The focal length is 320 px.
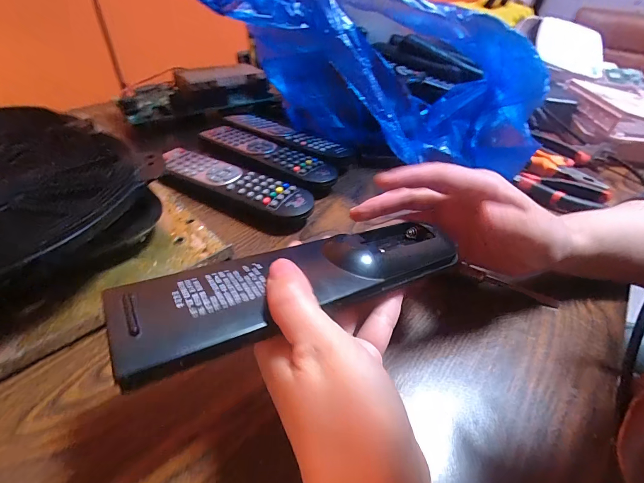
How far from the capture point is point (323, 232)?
307 mm

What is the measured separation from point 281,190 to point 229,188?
0.167 ft

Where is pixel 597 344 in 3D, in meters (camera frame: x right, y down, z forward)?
(0.195, 0.073, 0.229)

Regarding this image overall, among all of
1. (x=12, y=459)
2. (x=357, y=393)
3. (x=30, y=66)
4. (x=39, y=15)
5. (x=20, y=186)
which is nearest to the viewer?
(x=357, y=393)

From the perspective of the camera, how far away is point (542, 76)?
29.8 centimetres

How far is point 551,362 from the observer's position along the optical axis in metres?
0.217

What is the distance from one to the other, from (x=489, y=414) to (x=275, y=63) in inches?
15.50

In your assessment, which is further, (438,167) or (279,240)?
(279,240)

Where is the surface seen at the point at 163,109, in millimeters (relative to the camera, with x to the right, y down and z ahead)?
(-217, -182, 444)

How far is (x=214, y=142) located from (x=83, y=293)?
0.763ft

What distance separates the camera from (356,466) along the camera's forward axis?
0.102m

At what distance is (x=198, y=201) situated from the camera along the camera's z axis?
1.069ft

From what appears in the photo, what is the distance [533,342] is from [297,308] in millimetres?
193

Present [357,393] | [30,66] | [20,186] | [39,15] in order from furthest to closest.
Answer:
[30,66] > [39,15] > [20,186] > [357,393]

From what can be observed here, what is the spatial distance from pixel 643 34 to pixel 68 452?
1.508 metres

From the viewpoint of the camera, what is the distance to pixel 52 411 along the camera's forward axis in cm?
17.6

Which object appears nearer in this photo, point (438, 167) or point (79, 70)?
point (438, 167)

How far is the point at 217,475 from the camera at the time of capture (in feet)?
0.527

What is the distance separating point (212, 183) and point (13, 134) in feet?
0.578

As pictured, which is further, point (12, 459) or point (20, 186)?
point (20, 186)

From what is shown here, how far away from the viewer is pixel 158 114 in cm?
42.2

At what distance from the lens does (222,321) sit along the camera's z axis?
0.126 metres

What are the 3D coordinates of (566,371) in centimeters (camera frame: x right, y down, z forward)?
(16.0, 8.5, 21.3)
